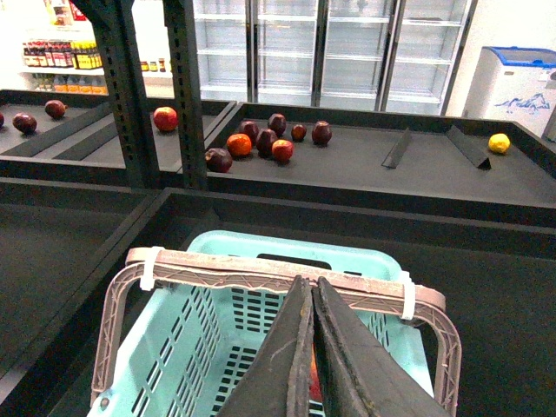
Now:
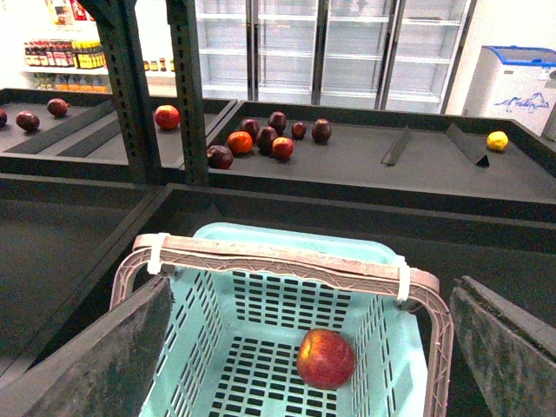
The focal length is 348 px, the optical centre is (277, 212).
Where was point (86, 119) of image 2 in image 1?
[84, 121]
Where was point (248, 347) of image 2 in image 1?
[246, 357]
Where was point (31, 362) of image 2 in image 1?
[23, 375]
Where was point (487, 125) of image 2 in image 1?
[489, 127]
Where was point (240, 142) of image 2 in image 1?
[239, 144]
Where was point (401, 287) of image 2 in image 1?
[406, 306]
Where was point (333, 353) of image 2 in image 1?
hidden
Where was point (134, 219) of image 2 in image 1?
[131, 223]
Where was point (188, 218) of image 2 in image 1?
[186, 223]
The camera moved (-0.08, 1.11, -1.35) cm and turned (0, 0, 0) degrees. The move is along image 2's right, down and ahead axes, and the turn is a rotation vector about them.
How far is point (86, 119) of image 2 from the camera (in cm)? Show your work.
Same point in image 1: (84, 121)
Lens distortion: small
Corrected for the turn = (84, 121) rotated by (0, 0, 0) degrees = (84, 121)
Disparity in x = 84 - 86 = -2 px, too small to triangulate
Depth ≈ 153.8 cm
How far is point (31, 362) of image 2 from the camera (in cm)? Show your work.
Same point in image 1: (23, 375)
Lens distortion: small
Corrected for the turn = (23, 375) rotated by (0, 0, 0) degrees = (23, 375)
Disparity in y = 375 - 362 = 13 px
Pixels from centre = 375 - 212 = 163 px
Depth = (focal length · move down - pixels from centre · move ahead) / disparity = (348 · 1.11 - 163 · (-1.35)) / 13 = (386.28 - (-220.05)) / 13 = 606.33 / 13 = 46.6 cm
